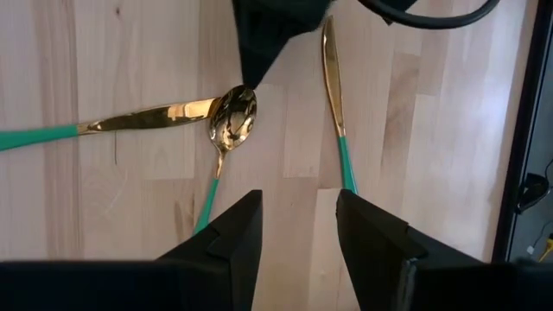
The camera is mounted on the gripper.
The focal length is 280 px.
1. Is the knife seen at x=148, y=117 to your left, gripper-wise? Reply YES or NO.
YES
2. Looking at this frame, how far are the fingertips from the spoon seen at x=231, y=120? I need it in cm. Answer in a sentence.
Right now, the spoon seen at x=231, y=120 is 18.4 cm from the gripper tips.
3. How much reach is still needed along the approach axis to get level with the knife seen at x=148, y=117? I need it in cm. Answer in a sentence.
Looking down the gripper's axis, the fingertips are behind the knife seen at x=148, y=117 by 14.9 cm.
